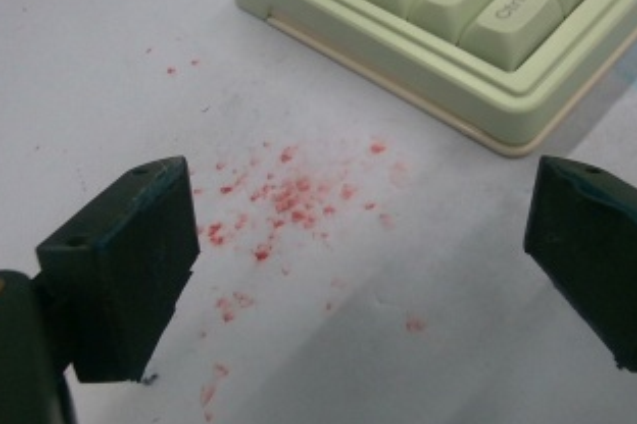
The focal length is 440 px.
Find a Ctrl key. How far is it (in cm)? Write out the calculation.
Pixel: (515, 23)
Endpoints: (488, 4), (534, 48)
Span in the image = sqrt((534 - 488)^2 + (48 - 4)^2) = 64 px
Real span ≈ 1.7 cm
Distance from the camera = focal length * real span / span in the image = 440 * 1.7 / 64 = 11.7 cm
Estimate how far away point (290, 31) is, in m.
0.178
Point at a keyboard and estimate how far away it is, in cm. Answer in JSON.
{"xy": [491, 43], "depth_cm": 11.6}
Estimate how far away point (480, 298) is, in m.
0.114
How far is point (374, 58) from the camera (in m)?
0.145
